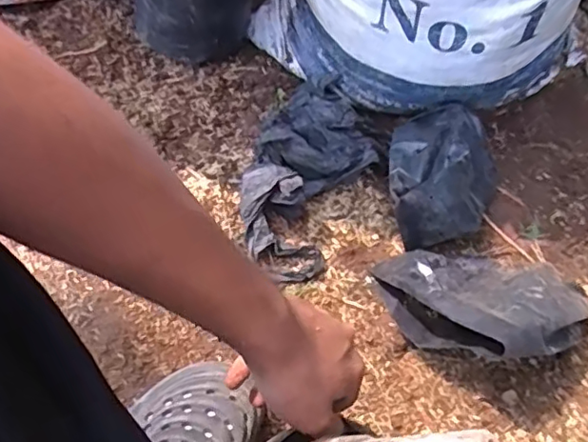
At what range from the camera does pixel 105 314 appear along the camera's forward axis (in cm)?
61.3

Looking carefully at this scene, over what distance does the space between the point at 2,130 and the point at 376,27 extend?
50.8 cm

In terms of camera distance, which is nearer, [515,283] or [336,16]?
[515,283]

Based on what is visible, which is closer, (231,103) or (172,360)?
(172,360)

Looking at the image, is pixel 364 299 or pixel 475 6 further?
pixel 364 299

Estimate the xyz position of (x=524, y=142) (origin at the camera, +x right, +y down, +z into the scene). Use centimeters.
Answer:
(32.0, -10.9, 79.9)

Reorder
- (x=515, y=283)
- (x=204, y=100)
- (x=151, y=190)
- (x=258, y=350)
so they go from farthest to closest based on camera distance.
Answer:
1. (x=204, y=100)
2. (x=515, y=283)
3. (x=258, y=350)
4. (x=151, y=190)

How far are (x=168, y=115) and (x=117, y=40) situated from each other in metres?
0.12

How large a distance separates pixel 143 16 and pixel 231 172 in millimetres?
235

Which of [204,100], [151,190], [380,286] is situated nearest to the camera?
[151,190]

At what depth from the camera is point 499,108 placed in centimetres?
77.4

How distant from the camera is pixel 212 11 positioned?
27.02 inches

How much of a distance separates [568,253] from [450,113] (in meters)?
0.24

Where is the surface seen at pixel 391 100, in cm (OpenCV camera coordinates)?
(12.4, -15.3, 73.1)

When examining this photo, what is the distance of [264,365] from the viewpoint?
335 mm

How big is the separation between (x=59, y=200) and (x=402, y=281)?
16.87 inches

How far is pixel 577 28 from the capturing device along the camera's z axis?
0.79 metres

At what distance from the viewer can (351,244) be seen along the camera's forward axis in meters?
0.70

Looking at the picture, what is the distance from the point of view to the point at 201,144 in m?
0.73

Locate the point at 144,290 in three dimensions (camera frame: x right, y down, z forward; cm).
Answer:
(-7.6, 3.5, 29.3)

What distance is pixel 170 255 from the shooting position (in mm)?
274

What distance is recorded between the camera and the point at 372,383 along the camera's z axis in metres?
0.60

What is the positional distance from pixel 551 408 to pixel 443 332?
0.12m
